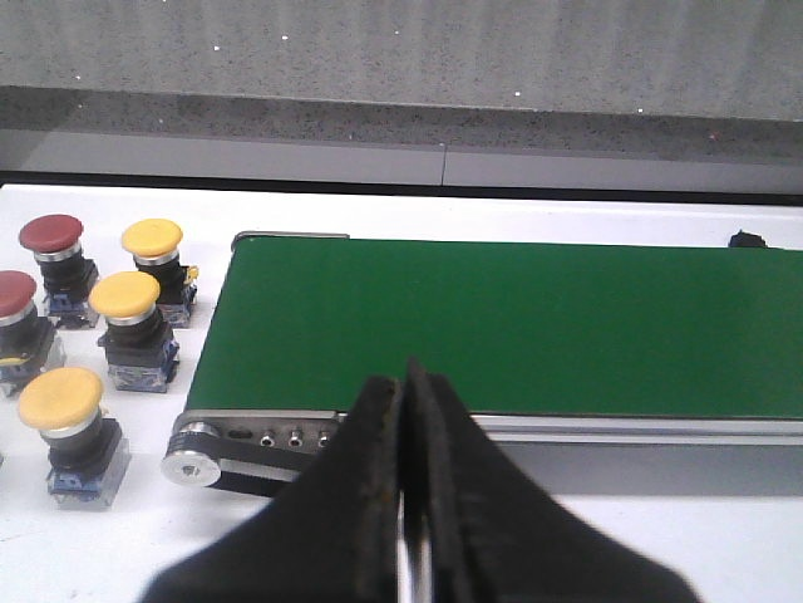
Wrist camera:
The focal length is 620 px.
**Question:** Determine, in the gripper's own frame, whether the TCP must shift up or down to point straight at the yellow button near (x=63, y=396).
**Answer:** It's down.

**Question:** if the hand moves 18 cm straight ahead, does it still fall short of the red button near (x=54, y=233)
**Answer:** yes

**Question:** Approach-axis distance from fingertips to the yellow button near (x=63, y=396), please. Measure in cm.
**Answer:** Close to 17.4 cm.

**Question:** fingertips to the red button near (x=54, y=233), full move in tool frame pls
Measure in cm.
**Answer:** Move 22.2 cm to the left, 4.5 cm down and 29.7 cm forward.

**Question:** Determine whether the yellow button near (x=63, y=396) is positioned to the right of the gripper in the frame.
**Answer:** no

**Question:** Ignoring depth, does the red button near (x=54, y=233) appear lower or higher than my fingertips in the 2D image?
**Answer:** In the 2D image, the red button near (x=54, y=233) appears higher than the fingertips.

